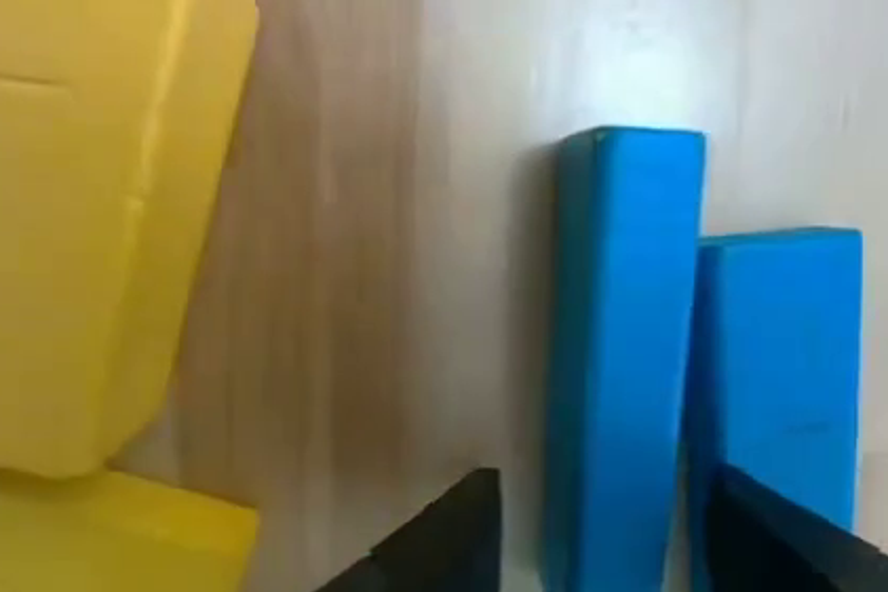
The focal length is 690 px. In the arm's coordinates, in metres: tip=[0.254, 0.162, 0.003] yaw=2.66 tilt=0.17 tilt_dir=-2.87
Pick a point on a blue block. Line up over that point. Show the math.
Blue block: pixel (631, 169)
Going straight down, the gripper lands at: (601, 501)
Gap right in the image ≈ 0.000 m
Gap up in the image ≈ 0.051 m
Image right, in the arm's axes = (cos(yaw), sin(yaw)) = (cos(2.66), sin(2.66)) = (-0.886, 0.463)
Image up, in the arm's axes = (-sin(yaw), cos(yaw)) = (-0.463, -0.886)
Move = gap right * image right + gap up * image up = 0.000 * (-0.886, 0.463) + 0.051 * (-0.463, -0.886) = (-0.024, -0.045) m
Target = tip + move = (0.254, 0.162) + (-0.024, -0.045) = (0.230, 0.117) m
Distance to move = sqrt((-0.024)^2 + (-0.045)^2) = 0.051 m
Lined up before the move (within 0.02 m)? 0.051 >= 0.02, so no
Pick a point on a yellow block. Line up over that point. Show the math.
Yellow block: pixel (45, 108)
Going straight down, the gripper lands at: (601, 501)
Gap right in the image ≈ -0.063 m
Gap up in the image ≈ 0.054 m
Image right, in the arm's axes = (cos(yaw), sin(yaw)) = (cos(2.66), sin(2.66)) = (-0.886, 0.463)
Image up, in the arm's axes = (-sin(yaw), cos(yaw)) = (-0.463, -0.886)
Move = gap right * image right + gap up * image up = -0.063 * (-0.886, 0.463) + 0.054 * (-0.463, -0.886) = (0.031, -0.077) m
Target = tip + move = (0.254, 0.162) + (0.031, -0.077) = (0.285, 0.085) m
Distance to move = sqrt(0.031^2 + (-0.077)^2) = 0.083 m
Lined up before the move (within 0.02 m)? 0.083 >= 0.02, so no
